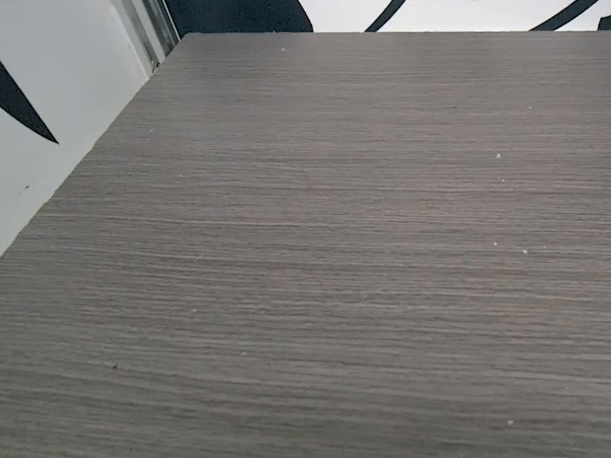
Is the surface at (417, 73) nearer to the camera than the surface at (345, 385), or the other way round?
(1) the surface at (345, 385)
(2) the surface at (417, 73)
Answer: (1)
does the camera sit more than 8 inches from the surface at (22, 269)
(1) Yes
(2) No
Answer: (1)
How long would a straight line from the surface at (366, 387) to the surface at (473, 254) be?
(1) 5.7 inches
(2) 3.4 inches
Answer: (2)
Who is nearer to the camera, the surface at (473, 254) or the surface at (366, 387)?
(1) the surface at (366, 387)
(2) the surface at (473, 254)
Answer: (1)
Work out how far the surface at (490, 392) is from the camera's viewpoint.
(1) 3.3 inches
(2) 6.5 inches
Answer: (2)
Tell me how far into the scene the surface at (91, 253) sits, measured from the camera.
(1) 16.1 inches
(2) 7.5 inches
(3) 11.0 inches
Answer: (3)
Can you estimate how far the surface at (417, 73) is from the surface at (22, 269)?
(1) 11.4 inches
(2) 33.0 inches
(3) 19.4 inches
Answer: (1)
